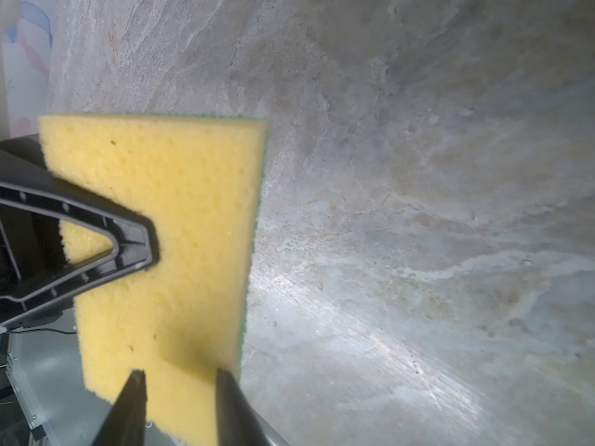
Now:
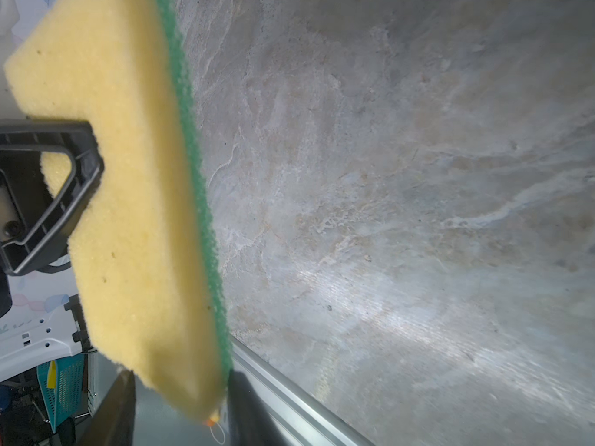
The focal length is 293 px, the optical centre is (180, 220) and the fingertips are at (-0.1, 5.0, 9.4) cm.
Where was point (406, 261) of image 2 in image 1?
[355, 296]
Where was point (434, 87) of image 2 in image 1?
[418, 139]
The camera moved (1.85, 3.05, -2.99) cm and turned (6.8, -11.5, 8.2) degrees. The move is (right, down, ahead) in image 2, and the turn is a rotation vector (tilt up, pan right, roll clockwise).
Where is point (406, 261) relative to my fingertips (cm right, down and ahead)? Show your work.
Match in image 1: (355, 296)
Lens distortion: small
With the camera's turn undone = (355, 296) rotated by (-6.8, 11.5, -8.2) degrees = (471, 315)
Shift in x = 471 - 406 = 65 px
Pixels from centre = 471 - 180 = 291 px
Depth = (focal length × move right - pixels from centre × move ahead) / shift = (293 × 1.85 - 291 × (-2.99)) / 65 = (542.05 - (-870.09)) / 65 = 1412.14 / 65 = 21.7 cm
Right of the camera ≈ 16.9 cm
Down from the camera ≈ 2.8 cm
Offset = (right, down, depth) - fingertips = (16.9, 2.8, 21.7) - (-0.1, 5.0, 9.4) = (17.0, -2.2, 12.3) cm
If I closed now, would that point be between the fingertips? no
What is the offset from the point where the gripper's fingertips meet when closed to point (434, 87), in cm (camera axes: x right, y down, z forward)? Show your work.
Match in image 1: (418, 139)
Lens distortion: small
With the camera's turn undone = (418, 139) rotated by (-6.8, 11.5, -8.2) degrees = (508, 120)
Shift in x = 508 - 434 = 74 px
Pixels from centre = 508 - 180 = 328 px
Depth = (focal length × move right - pixels from centre × move ahead) / shift = (293 × 1.85 - 328 × (-2.99)) / 74 = (542.05 - (-980.72)) / 74 = 1522.77 / 74 = 20.6 cm
Right of the camera ≈ 18.0 cm
Down from the camera ≈ -8.8 cm
Offset = (right, down, depth) - fingertips = (18.0, -8.8, 20.6) - (-0.1, 5.0, 9.4) = (18.1, -13.8, 11.2) cm
If I closed now, would that point be between the fingertips? no
